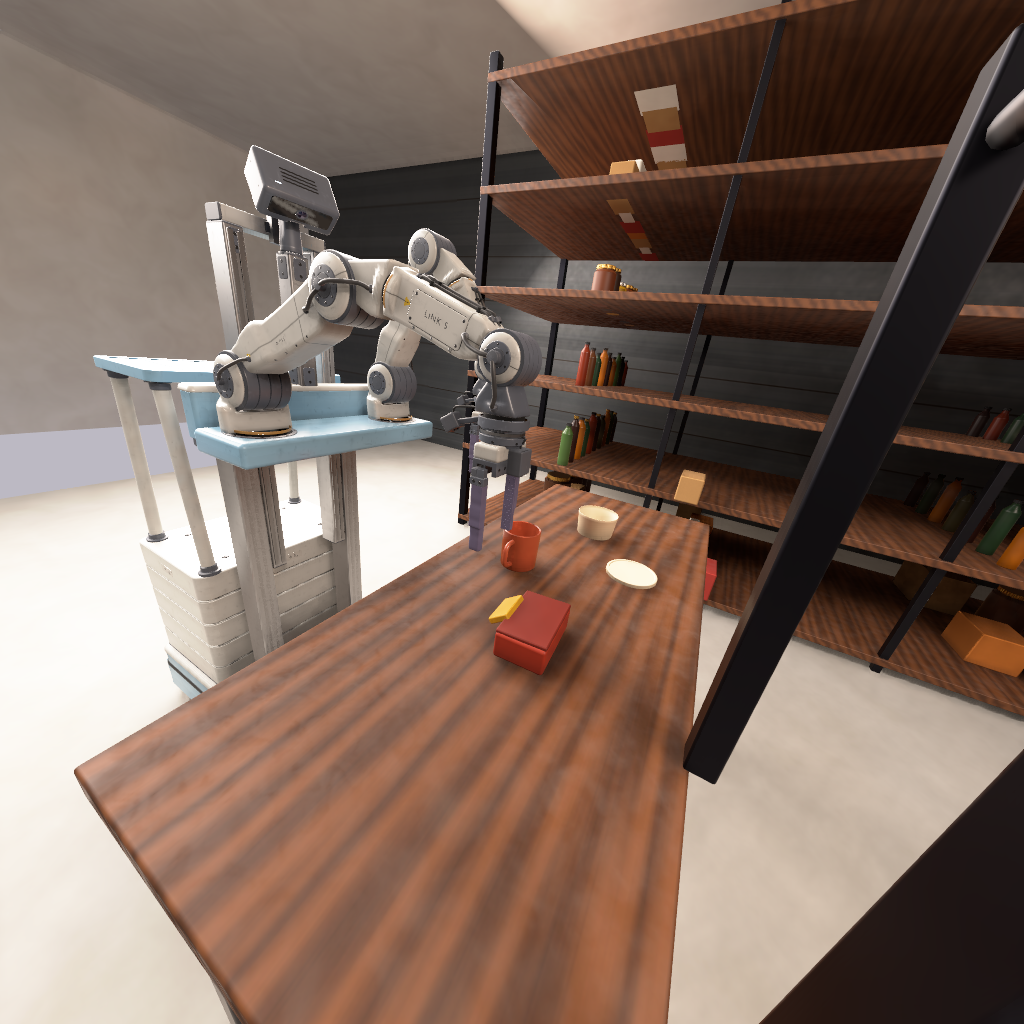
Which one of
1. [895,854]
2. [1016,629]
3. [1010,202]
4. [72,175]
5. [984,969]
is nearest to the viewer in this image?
[984,969]

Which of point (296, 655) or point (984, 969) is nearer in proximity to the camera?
point (984, 969)

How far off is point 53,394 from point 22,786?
15.642 ft

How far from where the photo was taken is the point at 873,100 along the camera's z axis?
1.76 m

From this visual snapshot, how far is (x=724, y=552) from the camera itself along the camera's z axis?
283.3cm

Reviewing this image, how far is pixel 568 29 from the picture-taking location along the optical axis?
2.33 meters

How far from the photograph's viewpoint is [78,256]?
3.68m

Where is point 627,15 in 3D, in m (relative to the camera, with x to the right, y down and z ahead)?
(0.688, -2.956, 2.190)

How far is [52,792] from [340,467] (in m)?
1.19

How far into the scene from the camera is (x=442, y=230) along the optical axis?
14.433ft

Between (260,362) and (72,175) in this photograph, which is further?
(72,175)

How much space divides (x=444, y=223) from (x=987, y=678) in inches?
231.10

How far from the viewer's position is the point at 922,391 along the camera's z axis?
2.90 metres

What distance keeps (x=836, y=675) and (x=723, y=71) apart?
2.94m

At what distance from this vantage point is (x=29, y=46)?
10.322 ft

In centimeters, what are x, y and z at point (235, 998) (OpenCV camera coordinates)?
(-20.6, 36.3, 27.4)

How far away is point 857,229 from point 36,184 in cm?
652.4

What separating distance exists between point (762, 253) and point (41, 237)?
20.538ft

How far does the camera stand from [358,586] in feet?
4.47

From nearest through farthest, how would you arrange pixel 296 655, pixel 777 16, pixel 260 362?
pixel 296 655 < pixel 260 362 < pixel 777 16

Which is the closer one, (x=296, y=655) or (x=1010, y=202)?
(x=1010, y=202)

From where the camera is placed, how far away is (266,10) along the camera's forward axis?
8.127ft

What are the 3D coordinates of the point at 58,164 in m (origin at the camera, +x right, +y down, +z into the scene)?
(-4.233, -3.243, 3.432)
